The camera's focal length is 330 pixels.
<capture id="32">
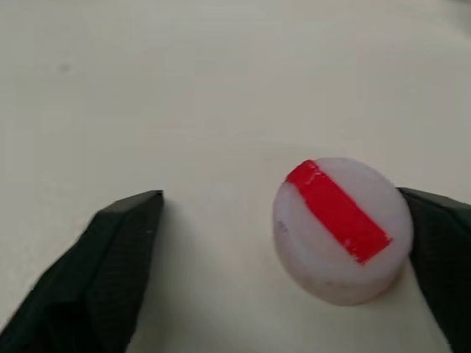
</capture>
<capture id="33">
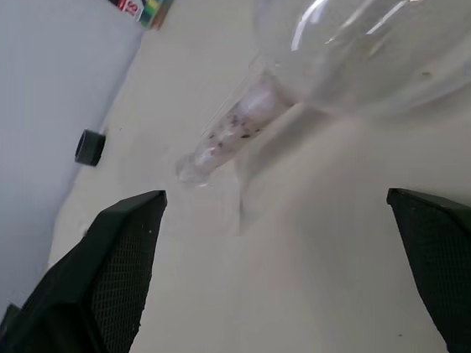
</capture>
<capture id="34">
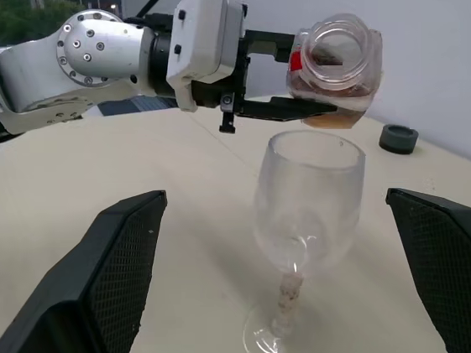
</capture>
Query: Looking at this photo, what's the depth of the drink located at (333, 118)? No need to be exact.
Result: Around 24 cm.
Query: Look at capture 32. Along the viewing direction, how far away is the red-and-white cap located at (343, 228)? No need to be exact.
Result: Around 8 cm.
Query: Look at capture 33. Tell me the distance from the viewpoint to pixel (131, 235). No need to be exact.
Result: Depth: 8 cm.
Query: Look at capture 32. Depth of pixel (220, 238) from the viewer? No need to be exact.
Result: Its depth is about 10 cm.
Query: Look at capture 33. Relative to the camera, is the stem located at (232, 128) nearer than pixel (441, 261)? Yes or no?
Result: no
